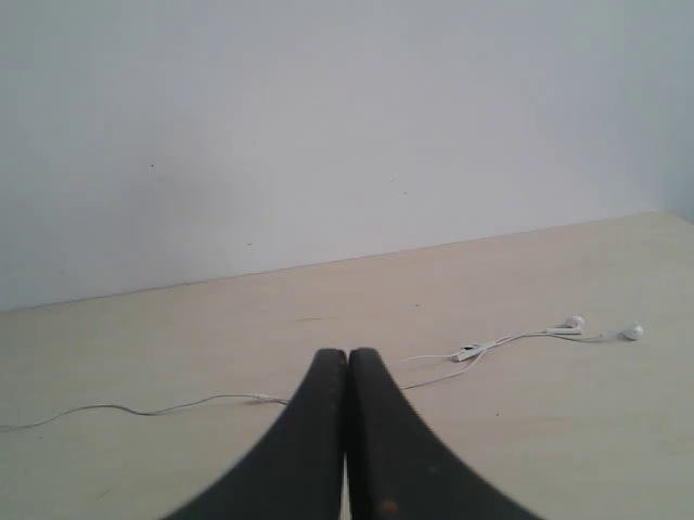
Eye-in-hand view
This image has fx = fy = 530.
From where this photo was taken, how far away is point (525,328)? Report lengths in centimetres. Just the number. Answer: 50.5
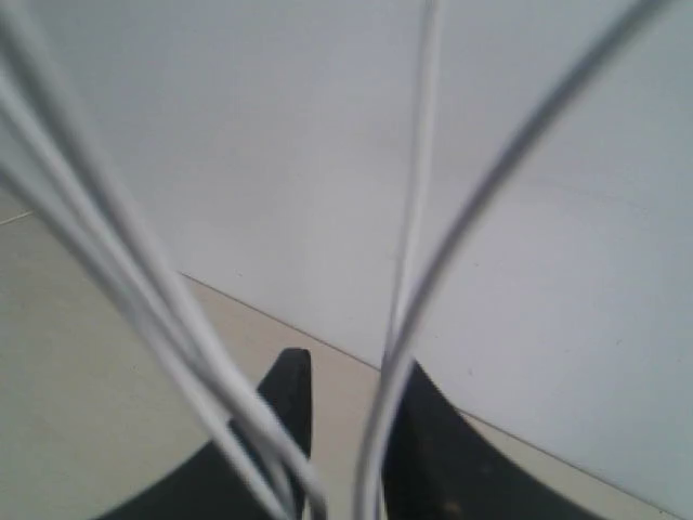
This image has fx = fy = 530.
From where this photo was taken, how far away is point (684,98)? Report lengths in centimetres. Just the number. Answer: 27.8
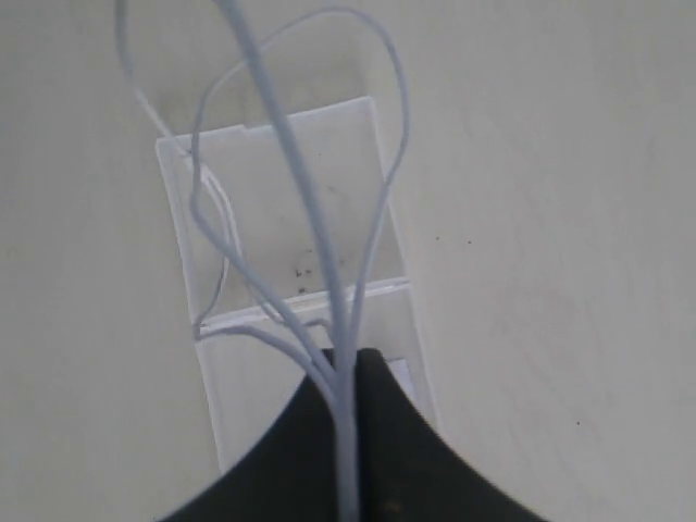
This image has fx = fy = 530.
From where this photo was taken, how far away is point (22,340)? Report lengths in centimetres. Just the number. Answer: 27.6
